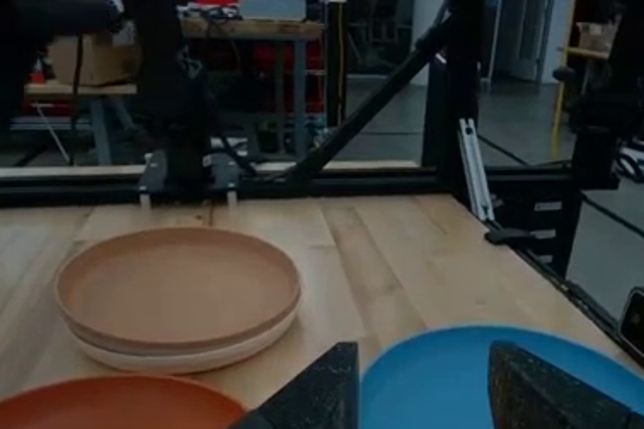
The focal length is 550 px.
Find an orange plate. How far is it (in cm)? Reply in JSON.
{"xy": [126, 423], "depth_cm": 32.9}
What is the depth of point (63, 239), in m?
0.589
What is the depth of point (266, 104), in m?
3.291
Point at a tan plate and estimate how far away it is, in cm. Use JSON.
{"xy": [167, 288], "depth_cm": 49.7}
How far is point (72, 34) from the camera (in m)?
0.315
